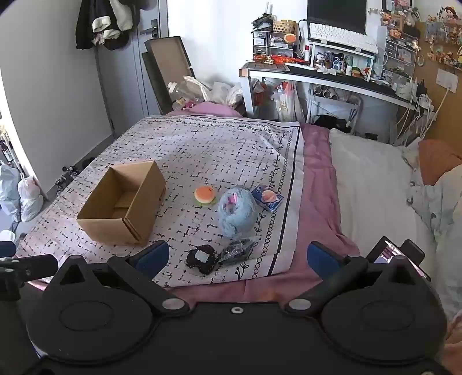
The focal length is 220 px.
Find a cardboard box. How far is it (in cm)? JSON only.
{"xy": [119, 211], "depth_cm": 51.7}
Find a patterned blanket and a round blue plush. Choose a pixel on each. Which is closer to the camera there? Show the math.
Patterned blanket: at (219, 153), depth ≈ 69.4 cm
Round blue plush: at (236, 219), depth ≈ 42.8 cm
Comparison: 42.8 < 69.4
Closer: round blue plush
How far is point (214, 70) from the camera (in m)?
1.254
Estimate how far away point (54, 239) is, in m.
0.437
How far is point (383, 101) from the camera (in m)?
1.057
